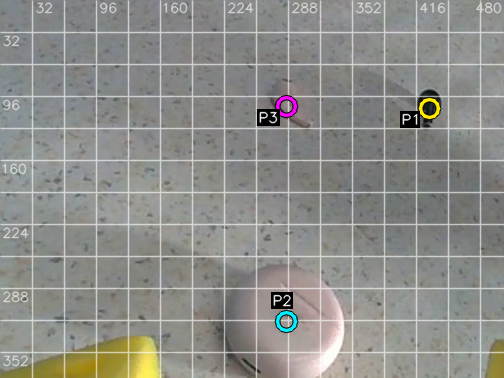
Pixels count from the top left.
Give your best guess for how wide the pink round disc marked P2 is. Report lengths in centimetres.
4.9 cm
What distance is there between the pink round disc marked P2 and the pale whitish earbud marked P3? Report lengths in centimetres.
14.8 cm
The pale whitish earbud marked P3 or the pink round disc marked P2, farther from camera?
the pale whitish earbud
